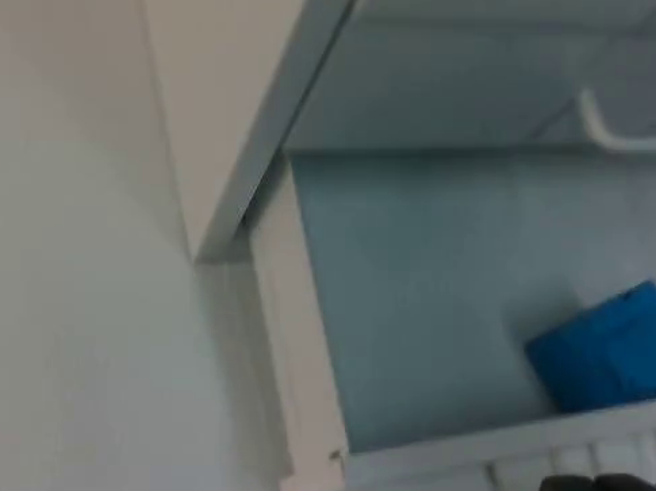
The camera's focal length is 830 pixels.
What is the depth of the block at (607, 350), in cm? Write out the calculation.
Real size ~ 4.9 cm
Edges: (587, 310), (633, 401)
Size in the image = sqrt((633 - 587)**2 + (401 - 310)**2) = 102 px
Distance from the camera = focal length * real size / size in the image = 830 * 4.9 / 102 = 39.9 cm
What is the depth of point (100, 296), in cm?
39.8
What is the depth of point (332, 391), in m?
0.34
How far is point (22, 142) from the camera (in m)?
0.42
